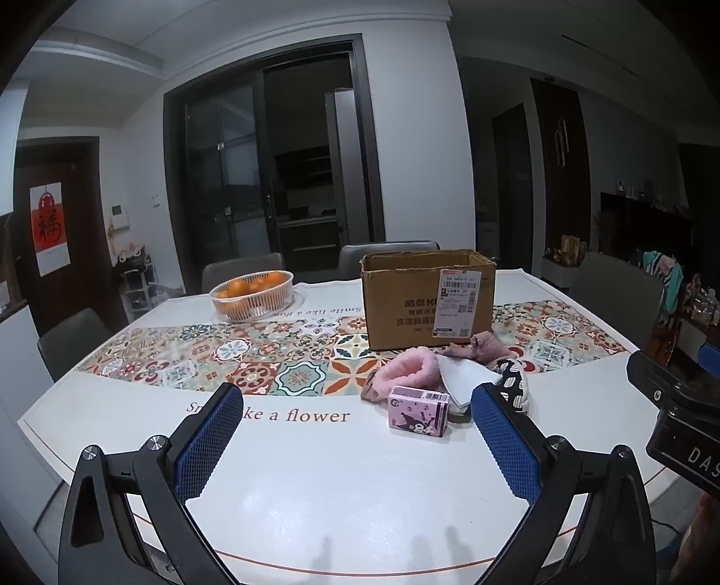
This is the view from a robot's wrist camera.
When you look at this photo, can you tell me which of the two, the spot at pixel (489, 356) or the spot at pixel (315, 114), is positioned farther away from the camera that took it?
the spot at pixel (315, 114)

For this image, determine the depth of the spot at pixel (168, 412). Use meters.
0.36 m

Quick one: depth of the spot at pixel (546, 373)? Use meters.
0.36 m

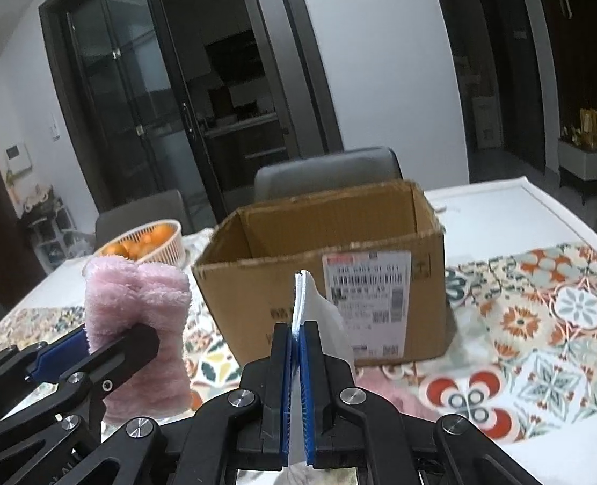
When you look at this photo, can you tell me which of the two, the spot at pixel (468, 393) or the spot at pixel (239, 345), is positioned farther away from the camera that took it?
the spot at pixel (239, 345)

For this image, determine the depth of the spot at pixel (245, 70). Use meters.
3.25 m

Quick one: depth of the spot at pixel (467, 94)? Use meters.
2.95 m

